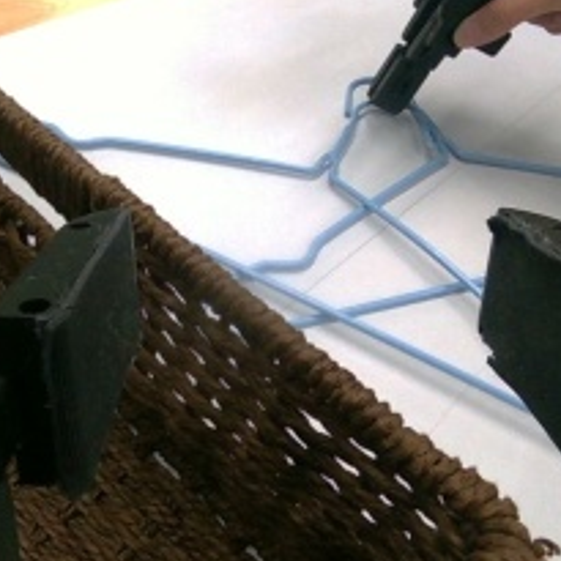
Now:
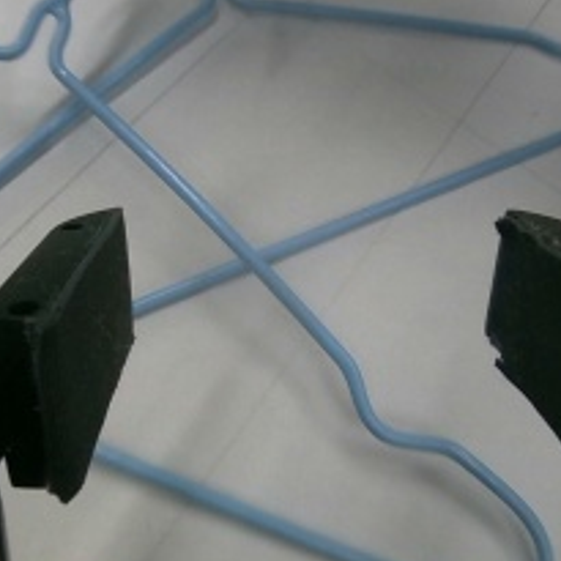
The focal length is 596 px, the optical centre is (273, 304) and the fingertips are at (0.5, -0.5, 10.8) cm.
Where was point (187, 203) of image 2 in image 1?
[434, 252]
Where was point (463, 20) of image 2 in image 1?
out of view
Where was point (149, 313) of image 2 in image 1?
[412, 303]
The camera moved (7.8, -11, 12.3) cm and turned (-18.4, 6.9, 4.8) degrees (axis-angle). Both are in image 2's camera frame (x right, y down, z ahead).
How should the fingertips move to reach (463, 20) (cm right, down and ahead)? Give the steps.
In image 1: out of view, so can't triangulate
Estimated depth ≈ 25.7 cm
Right of the camera = (x - centre x) · depth / focal length = (463 - 273) · 25.7 / 596 = 8.2 cm
Down from the camera = (y - centre y) · depth / focal length = (20 - 304) · 25.7 / 596 = -12.2 cm
From the fingertips = (right, down, depth) - fingertips = (8.2, -12.2, 25.7) - (0.5, -0.5, 10.8) = (7.7, -11.7, 14.9) cm
Between the fingers? no
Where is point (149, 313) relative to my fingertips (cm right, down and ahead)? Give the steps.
In image 1: (412, 303)
Lens distortion: small
With the camera's turn undone = (412, 303) rotated by (18.4, -6.9, -4.8) degrees = (334, 97)
Disparity in y = 97 - 313 = -216 px
Pixels from centre = 97 - 304 = -207 px
Depth = (focal length · move down - pixels from centre · move ahead) / disparity = (596 · (-11) - (-207) · 12.3) / (-216) = (-6556 - (-2546.1)) / (-216) = -4009.9 / (-216) = 18.6 cm
Right of the camera = (x - centre x) · depth / focal length = (149 - 273) · 18.6 / 596 = -3.9 cm
Down from the camera = (y - centre y) · depth / focal length = (313 - 304) · 18.6 / 596 = 0.3 cm
From the fingertips = (right, down, depth) - fingertips = (-3.9, 0.3, 18.6) - (0.5, -0.5, 10.8) = (-4.4, 0.8, 7.8) cm
Between the fingers? no
